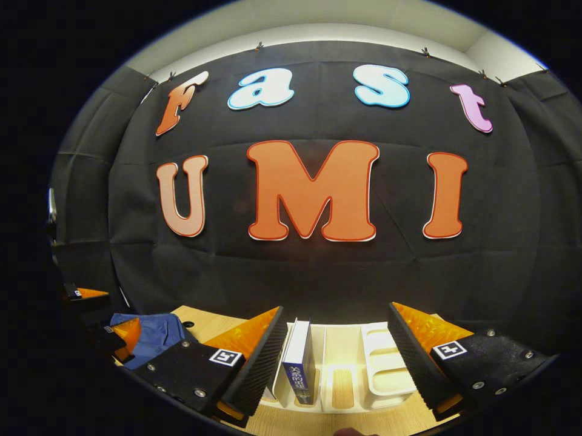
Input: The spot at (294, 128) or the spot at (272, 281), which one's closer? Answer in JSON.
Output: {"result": "spot at (294, 128)"}
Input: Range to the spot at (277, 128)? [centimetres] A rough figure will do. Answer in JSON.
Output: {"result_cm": 51}
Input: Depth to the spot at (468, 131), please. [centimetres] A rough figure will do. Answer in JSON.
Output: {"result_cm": 38}
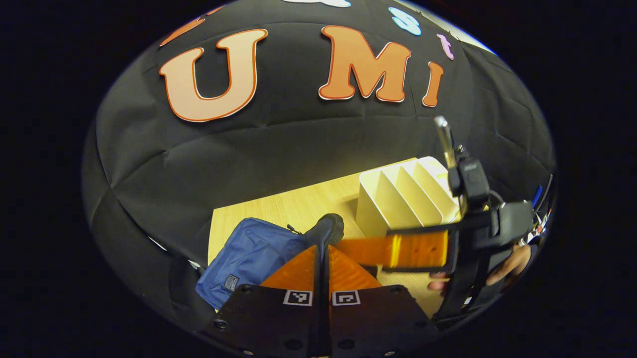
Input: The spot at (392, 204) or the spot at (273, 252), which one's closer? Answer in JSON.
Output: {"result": "spot at (273, 252)"}
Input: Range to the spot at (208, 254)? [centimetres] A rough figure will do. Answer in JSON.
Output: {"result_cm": 43}
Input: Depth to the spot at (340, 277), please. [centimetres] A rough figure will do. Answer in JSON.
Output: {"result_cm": 9}
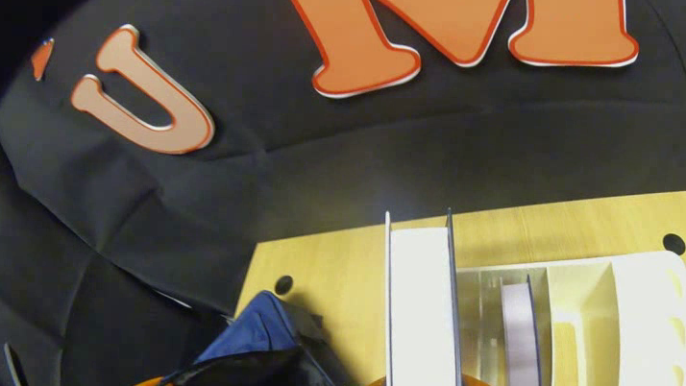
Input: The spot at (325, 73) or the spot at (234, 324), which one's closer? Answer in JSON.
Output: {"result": "spot at (325, 73)"}
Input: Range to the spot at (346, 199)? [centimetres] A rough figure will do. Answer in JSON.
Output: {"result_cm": 58}
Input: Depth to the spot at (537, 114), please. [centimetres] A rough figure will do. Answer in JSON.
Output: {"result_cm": 32}
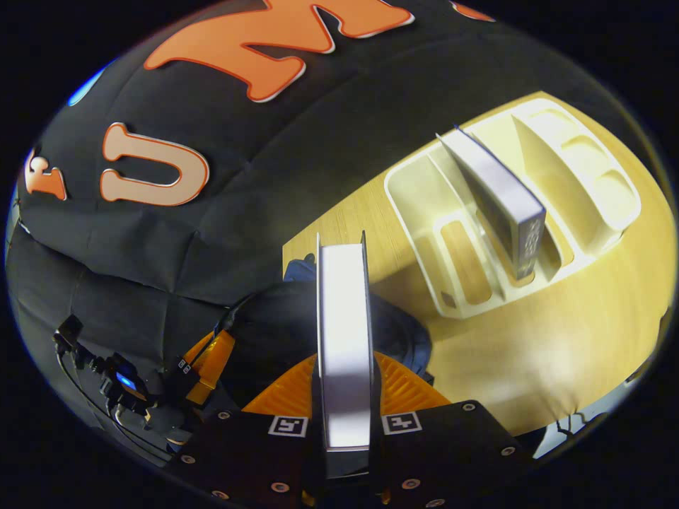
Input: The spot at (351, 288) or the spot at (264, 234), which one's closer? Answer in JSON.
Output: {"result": "spot at (351, 288)"}
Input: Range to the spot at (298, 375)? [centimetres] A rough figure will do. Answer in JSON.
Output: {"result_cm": 11}
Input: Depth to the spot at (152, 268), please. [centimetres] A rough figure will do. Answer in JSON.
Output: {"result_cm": 58}
